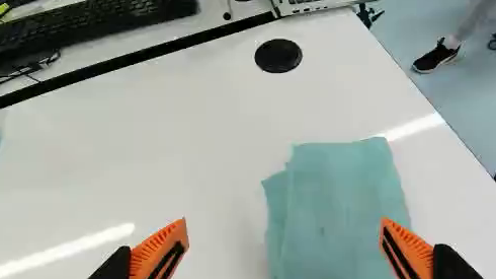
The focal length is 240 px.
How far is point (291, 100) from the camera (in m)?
0.41
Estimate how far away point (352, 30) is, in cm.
47.6
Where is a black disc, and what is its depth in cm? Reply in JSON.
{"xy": [278, 55], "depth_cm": 45.5}
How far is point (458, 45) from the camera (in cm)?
133.6
